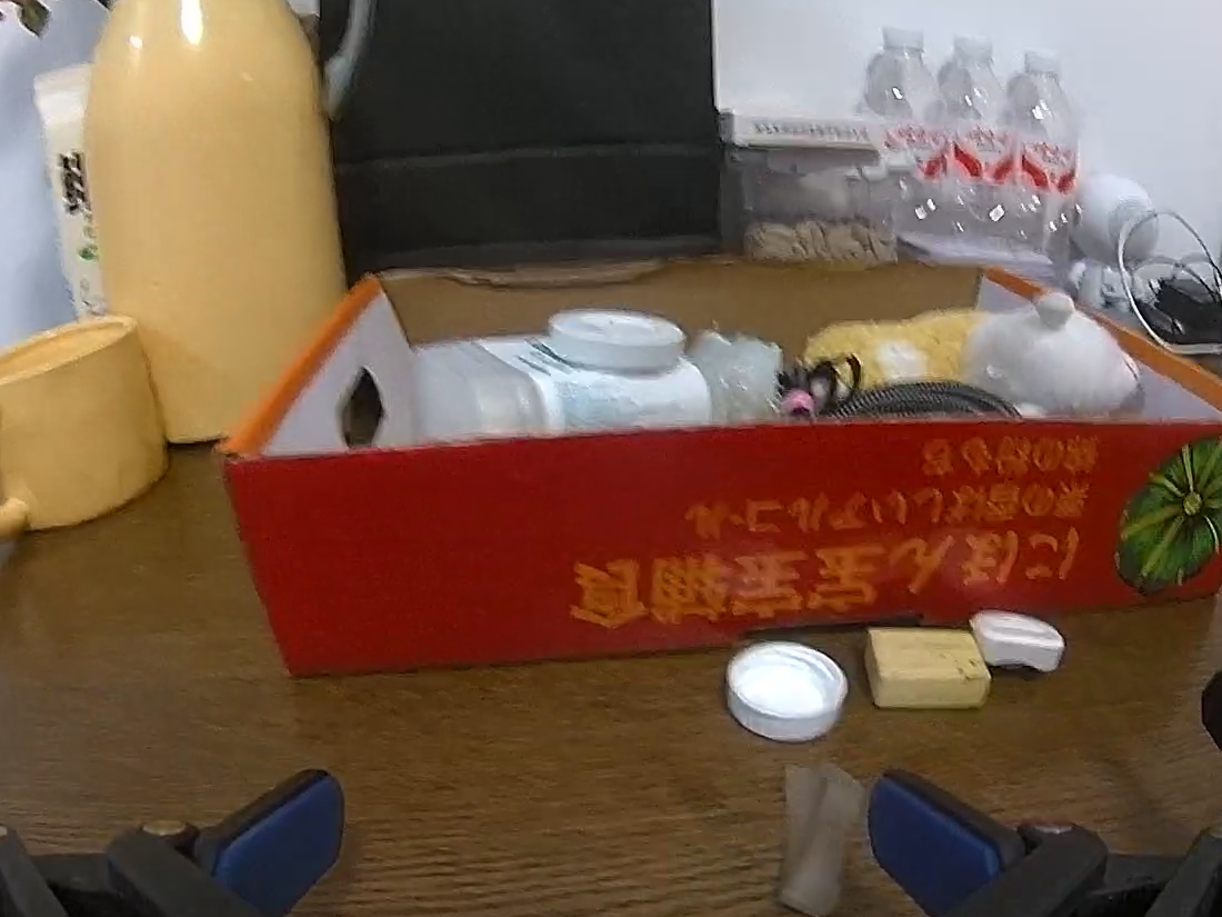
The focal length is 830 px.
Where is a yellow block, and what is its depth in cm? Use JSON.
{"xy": [928, 667], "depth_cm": 20.7}
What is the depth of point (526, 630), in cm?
22.5
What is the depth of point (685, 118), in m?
0.462
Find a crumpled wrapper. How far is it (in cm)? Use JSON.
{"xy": [820, 837], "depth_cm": 16.6}
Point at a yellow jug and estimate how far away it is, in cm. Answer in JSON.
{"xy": [214, 165], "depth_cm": 33.5}
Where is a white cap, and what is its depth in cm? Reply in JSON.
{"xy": [787, 693], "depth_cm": 20.5}
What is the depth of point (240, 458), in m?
0.191
